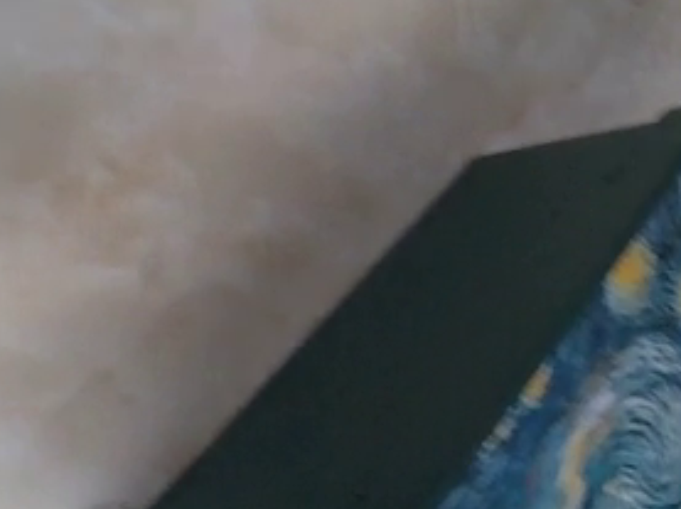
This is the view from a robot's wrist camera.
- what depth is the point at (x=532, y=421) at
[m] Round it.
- The depth is 0.17 m.
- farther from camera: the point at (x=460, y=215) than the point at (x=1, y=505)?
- Yep.
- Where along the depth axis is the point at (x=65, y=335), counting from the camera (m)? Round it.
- About 0.19 m from the camera.
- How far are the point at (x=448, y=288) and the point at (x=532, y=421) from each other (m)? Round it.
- Looks like 0.05 m.
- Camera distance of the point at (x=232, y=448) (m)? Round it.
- About 0.20 m.
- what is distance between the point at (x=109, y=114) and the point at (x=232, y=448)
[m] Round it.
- I get 0.07 m.
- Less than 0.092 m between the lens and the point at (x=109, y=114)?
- Nope.
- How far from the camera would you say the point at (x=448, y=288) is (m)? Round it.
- The point at (x=448, y=288) sits about 0.21 m away.
